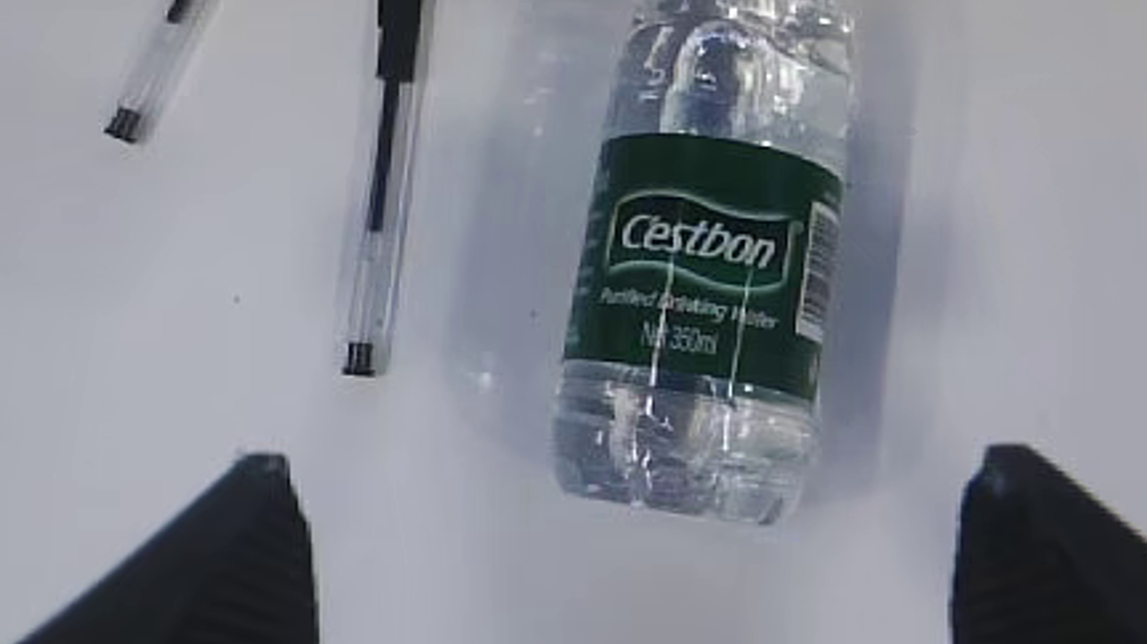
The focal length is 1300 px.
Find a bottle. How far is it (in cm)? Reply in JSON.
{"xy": [711, 232], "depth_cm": 28.6}
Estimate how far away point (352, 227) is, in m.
0.359
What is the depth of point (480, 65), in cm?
36.6
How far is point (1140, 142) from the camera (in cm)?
33.6
